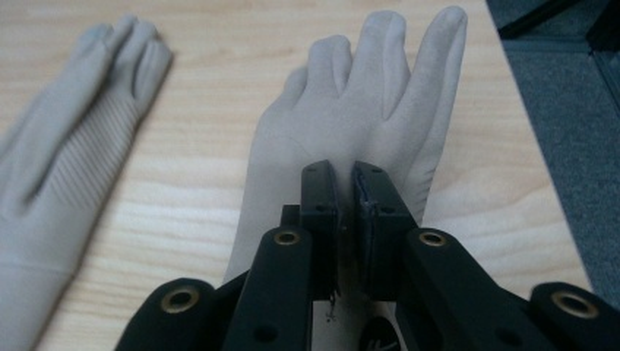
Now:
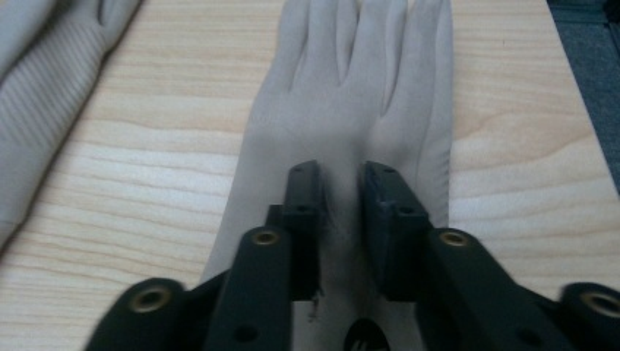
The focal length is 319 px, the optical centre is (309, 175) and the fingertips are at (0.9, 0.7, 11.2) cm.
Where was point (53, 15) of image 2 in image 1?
[97, 94]
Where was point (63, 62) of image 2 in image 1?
[105, 132]
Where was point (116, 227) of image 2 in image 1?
[152, 275]
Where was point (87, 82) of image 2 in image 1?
[123, 148]
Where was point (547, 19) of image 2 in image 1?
[510, 81]
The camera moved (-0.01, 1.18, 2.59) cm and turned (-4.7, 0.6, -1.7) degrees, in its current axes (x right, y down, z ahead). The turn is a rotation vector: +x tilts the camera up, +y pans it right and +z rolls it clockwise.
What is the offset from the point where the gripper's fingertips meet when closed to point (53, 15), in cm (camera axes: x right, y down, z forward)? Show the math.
Match in image 1: (97, 94)
Lens distortion: small
Corrected for the turn = (97, 94) rotated by (4.7, -0.6, 1.7) degrees = (90, 58)
Parallax in y = 58 - 15 = 43 px
Pixels from centre = 58 - 175 = -117 px
Depth = (focal length × move down - pixels from centre × move ahead) / parallax = (319 × 1.18 - (-117) × 2.59) / 43 = (376.42 - (-303.03)) / 43 = 679.45 / 43 = 15.8 cm
Right of the camera = (x - centre x) × depth / focal length = (53 - 309) × 15.8 / 319 = -12.7 cm
Down from the camera = (y - centre y) × depth / focal length = (15 - 175) × 15.8 / 319 = -7.9 cm
Offset = (right, down, depth) - fingertips = (-12.7, -7.9, 15.8) - (0.9, 0.7, 11.2) = (-13.6, -8.6, 4.6) cm
Is that point where the fingertips would close? no
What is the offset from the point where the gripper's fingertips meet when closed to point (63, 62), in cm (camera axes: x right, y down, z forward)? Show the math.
Match in image 1: (105, 132)
Lens distortion: small
Corrected for the turn = (105, 132) rotated by (4.7, -0.6, 1.7) degrees = (99, 98)
Parallax in x = 99 - 63 = 36 px
Pixels from centre = 99 - 309 = -210 px
Depth = (focal length × move right - pixels from centre × move ahead) / parallax = (319 × (-0.01) - (-210) × 2.59) / 36 = (-3.19 - (-543.9)) / 36 = 540.71 / 36 = 15.0 cm
Right of the camera ≈ -11.7 cm
Down from the camera ≈ -5.4 cm
Offset = (right, down, depth) - fingertips = (-11.7, -5.4, 15.0) - (0.9, 0.7, 11.2) = (-12.6, -6.1, 3.8) cm
Is that point where the fingertips would close? no
